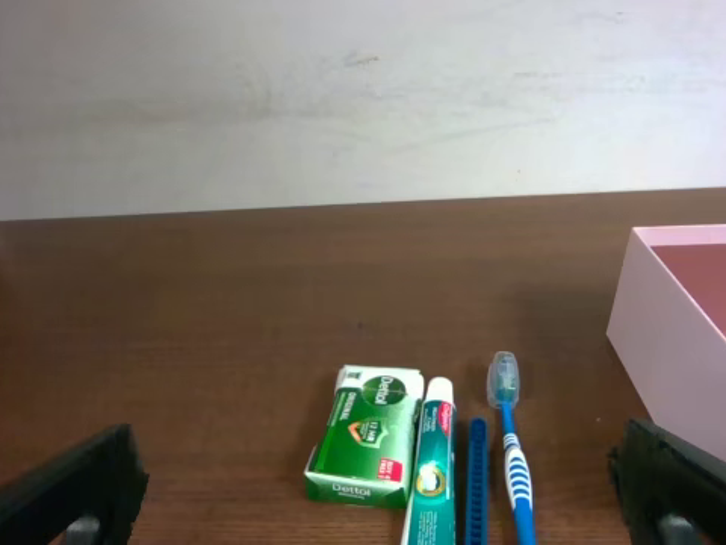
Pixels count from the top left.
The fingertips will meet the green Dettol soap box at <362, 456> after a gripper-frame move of 0.4 inches to the left, 5.3 inches down and 4.9 inches forward.
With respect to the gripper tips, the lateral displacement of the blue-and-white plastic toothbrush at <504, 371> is 3.2 inches to the right.
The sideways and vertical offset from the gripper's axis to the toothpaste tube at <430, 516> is 1.0 inches to the right and 5.8 inches down.
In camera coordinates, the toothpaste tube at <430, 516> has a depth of 9.8 inches.
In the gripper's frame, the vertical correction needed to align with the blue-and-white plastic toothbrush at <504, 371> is 5.1 inches down.
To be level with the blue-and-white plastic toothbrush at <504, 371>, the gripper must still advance 7.6 inches.
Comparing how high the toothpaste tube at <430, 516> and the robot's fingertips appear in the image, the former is lower.
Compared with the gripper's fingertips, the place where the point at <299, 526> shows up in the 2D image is lower.
